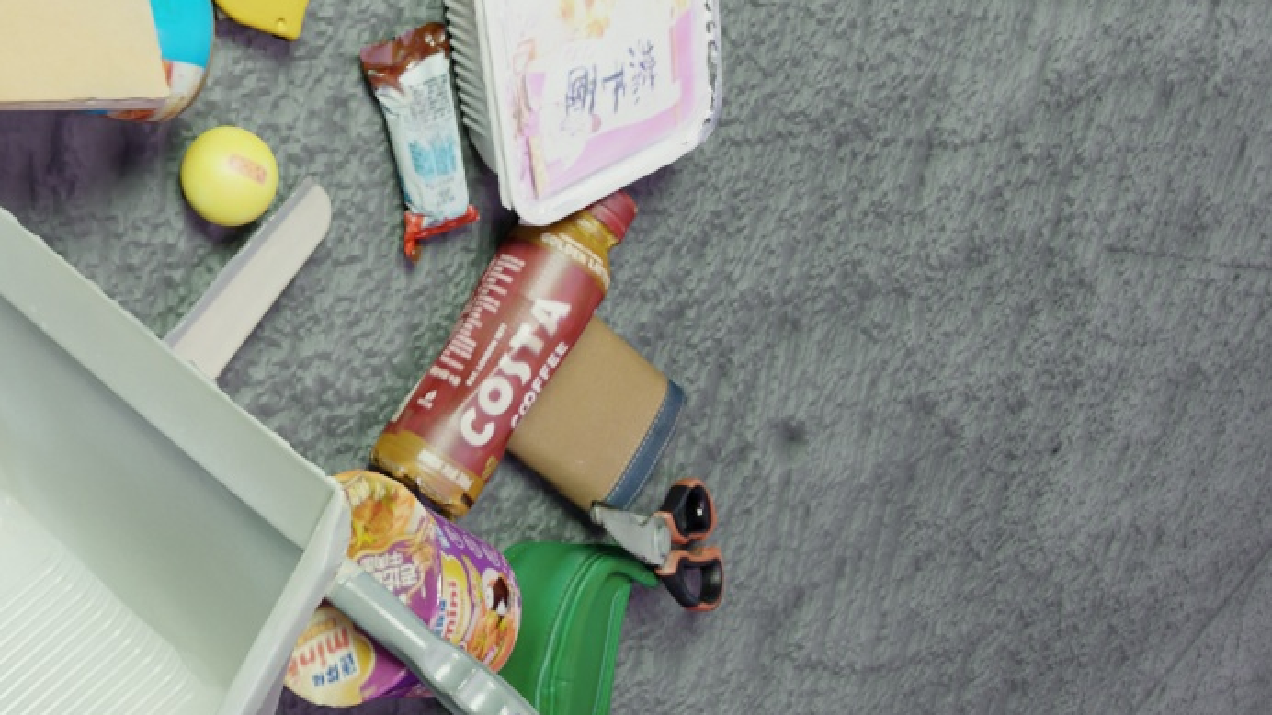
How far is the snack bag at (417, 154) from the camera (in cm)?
76.6
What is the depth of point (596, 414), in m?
0.89
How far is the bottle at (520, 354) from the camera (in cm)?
82.6
